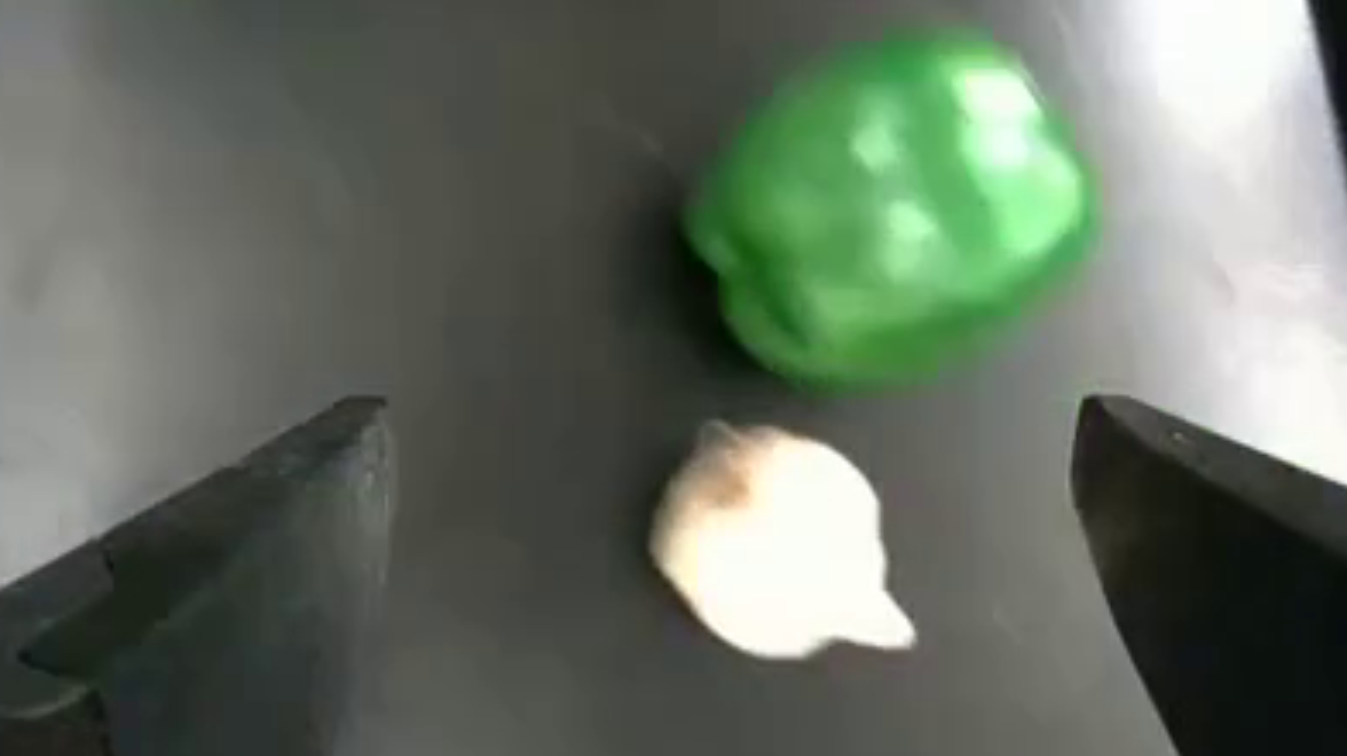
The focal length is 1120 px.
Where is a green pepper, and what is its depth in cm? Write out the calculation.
Position in the image: (888, 211)
Opposite edges: (724, 309), (1048, 115)
Span in the image = sqrt((1048 - 724)^2 + (309 - 115)^2) = 378 px
Actual span ≈ 7.9 cm
Depth = focal length * actual span / span in the image = 1120 * 7.9 / 378 = 23.4 cm
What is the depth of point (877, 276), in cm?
22.4
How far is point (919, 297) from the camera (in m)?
0.228
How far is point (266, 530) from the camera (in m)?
0.077
